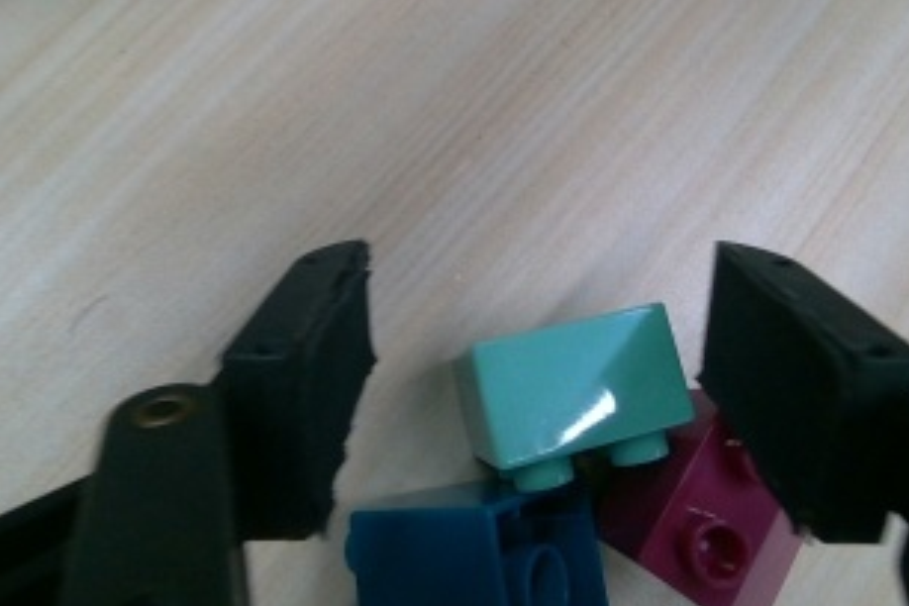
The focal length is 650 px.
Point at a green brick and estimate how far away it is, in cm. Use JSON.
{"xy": [574, 384], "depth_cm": 9.7}
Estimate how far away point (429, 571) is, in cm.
9.8
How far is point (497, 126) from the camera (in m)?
0.14
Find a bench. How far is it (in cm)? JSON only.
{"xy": [598, 81], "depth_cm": 14.5}
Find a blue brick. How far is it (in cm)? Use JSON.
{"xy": [473, 556], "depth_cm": 9.4}
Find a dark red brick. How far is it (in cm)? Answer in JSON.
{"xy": [702, 533], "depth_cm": 9.6}
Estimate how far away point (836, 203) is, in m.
0.15
